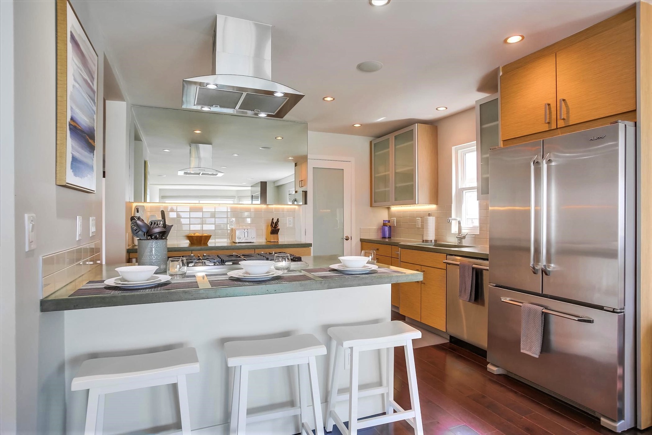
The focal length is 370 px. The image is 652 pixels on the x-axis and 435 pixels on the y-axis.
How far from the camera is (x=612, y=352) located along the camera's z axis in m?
2.10

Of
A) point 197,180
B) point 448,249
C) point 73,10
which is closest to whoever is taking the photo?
point 73,10

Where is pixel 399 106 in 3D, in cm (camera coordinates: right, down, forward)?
(77, -118, 391)

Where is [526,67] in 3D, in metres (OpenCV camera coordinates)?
(1.49, -1.11, 2.76)

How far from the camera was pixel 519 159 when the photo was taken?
8.67 ft

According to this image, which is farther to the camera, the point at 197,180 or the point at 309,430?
the point at 197,180

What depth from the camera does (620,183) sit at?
207cm

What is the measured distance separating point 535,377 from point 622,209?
4.10 feet

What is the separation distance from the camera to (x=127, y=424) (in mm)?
1680

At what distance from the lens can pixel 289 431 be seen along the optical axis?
2.00 metres

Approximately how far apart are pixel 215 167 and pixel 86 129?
8.08 feet

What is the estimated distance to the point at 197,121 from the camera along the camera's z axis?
409 centimetres

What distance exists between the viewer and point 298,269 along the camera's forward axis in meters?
2.12

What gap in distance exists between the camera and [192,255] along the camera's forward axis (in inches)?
144

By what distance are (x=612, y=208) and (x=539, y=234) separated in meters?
0.45

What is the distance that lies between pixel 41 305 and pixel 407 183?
3.94m

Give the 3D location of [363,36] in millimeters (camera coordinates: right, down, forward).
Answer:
(246, -1199, 2447)

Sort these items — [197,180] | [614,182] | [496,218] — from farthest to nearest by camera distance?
[197,180]
[496,218]
[614,182]

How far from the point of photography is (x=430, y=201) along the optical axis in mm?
4535

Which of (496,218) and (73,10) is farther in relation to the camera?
(496,218)

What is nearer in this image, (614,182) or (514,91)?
(614,182)

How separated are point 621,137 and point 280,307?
6.95 feet

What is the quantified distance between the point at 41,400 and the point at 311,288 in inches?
42.5
